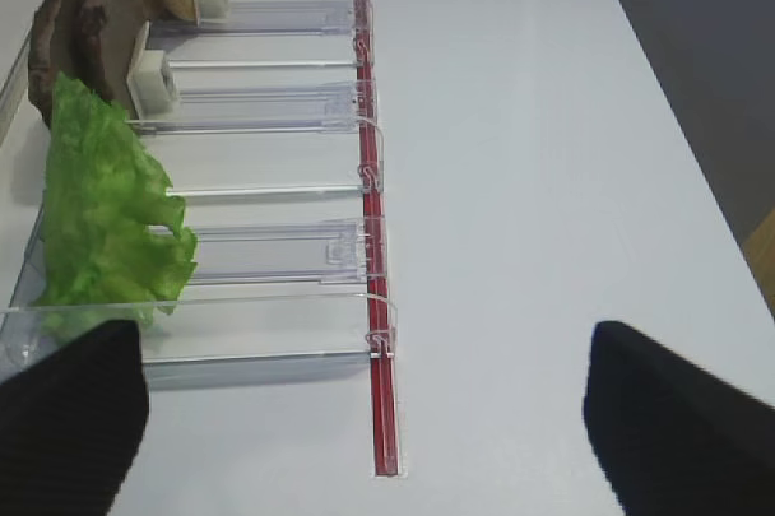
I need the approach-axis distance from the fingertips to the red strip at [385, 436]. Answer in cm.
About 12.9 cm.
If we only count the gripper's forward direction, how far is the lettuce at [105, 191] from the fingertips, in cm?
16.0 cm ahead.
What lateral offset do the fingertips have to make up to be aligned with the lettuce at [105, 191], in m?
It's 0.114 m left.
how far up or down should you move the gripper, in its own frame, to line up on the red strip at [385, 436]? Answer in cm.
You'd move 12.0 cm down.
